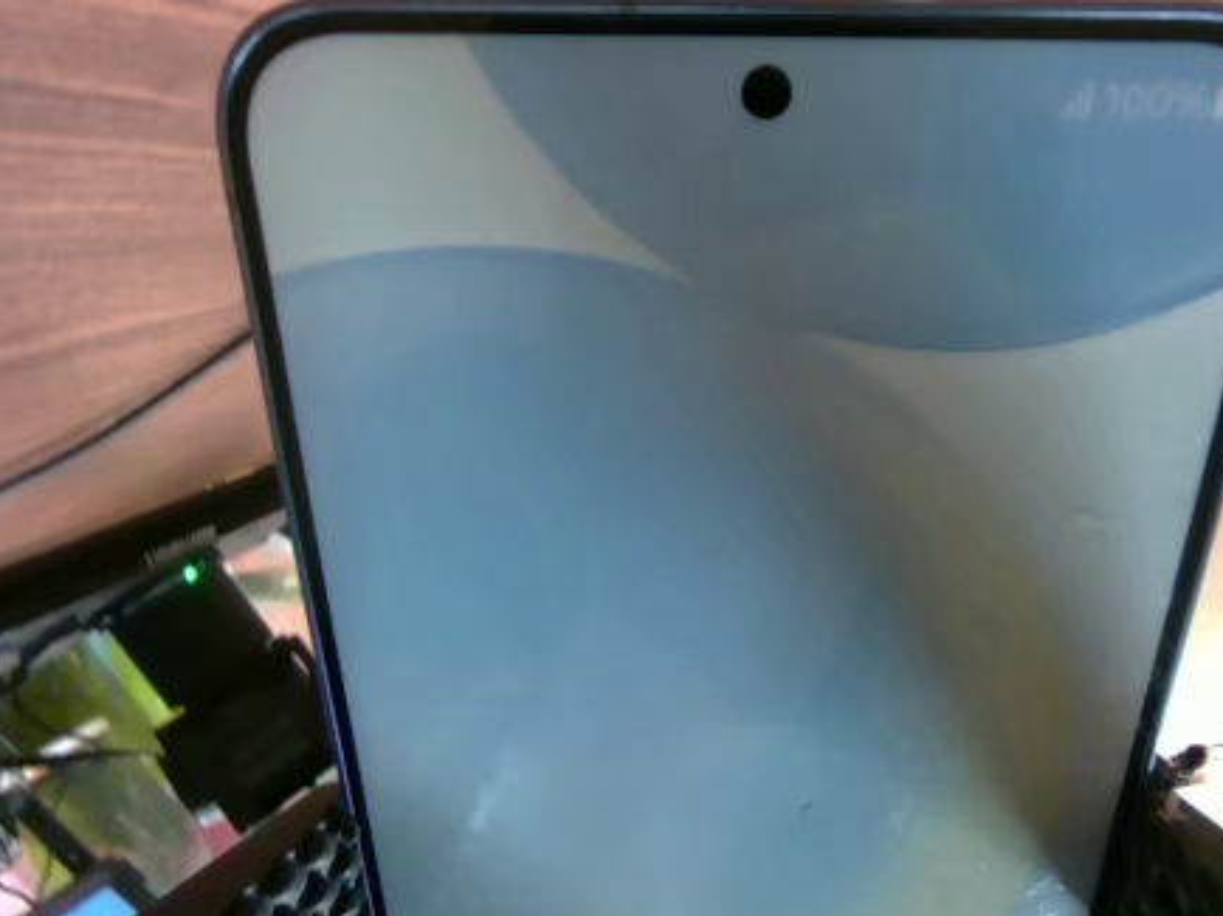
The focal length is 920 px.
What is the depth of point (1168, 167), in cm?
6.4
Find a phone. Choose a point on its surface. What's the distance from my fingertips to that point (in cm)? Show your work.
Where the fingertips would meet: at (692, 833), depth ≈ 9.5 cm
Phone: at (765, 297), depth ≈ 6.9 cm
Forward = object depth - fingertip depth = 6.9 - 9.5 = -2.6 cm
Right of the fingertips ≈ 0.6 cm
Down from the fingertips ≈ -5.0 cm
Total distance = sqrt(forward^2 + right^2 + down^2) = sqrt((-2.6)^2 + 0.6^2 + (-5.0)^2) = 5.7 cm
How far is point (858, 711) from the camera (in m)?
0.08
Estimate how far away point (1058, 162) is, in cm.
6.4
